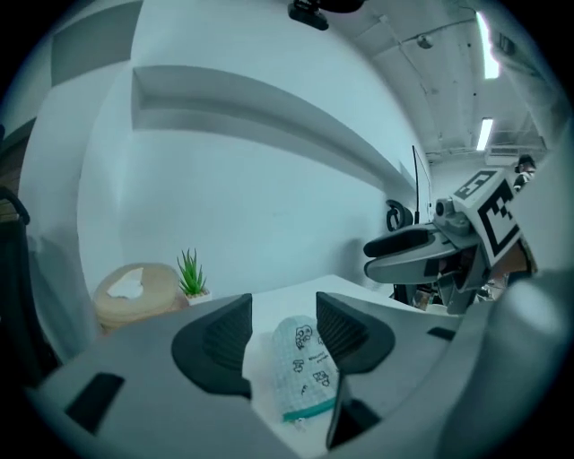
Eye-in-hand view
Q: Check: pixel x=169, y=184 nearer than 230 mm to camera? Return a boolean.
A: False
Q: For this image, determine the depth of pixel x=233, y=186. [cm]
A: 44.3 cm.
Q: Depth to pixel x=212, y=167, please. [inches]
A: 15.7 in.
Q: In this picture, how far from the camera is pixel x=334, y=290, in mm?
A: 476 mm.
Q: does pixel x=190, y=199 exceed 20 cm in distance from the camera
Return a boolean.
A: True
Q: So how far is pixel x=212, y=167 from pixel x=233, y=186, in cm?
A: 10.0 cm.
